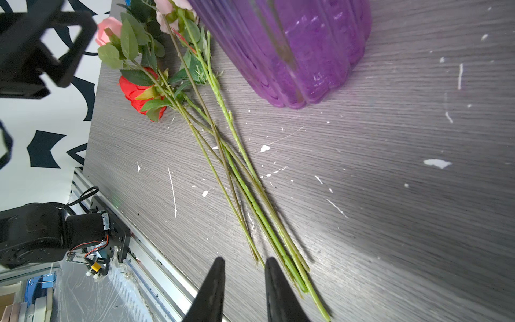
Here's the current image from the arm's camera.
Q1. Calculate the end-effector-frame translation, excluding approach, that aligns the gripper with the green leaf at (127,38).
A1. 17.5 cm to the left, 12.2 cm up

Q2. How far is the green leaf at (127,38) in front of your fingers, counting only the direction they point?
A2. 26.4 cm

